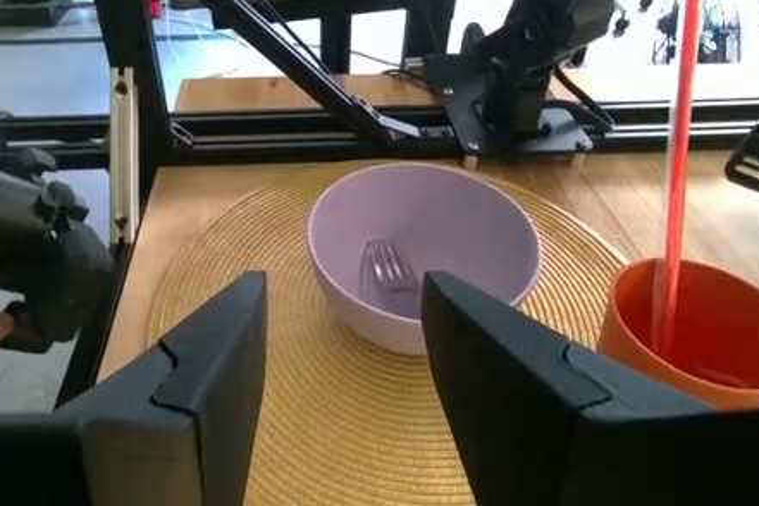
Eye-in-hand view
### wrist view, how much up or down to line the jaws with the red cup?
Offset is 0.12m down.

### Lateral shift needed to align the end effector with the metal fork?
Best guess: 0.06m right.

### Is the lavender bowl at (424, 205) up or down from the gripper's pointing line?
Go down.

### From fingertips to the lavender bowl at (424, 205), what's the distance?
About 0.32m from the lavender bowl.

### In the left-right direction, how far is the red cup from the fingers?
Just about 0.21m right.

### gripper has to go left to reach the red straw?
no

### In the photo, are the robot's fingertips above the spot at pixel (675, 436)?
Yes.

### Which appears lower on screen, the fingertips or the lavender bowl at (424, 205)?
The fingertips are lower in the frame.

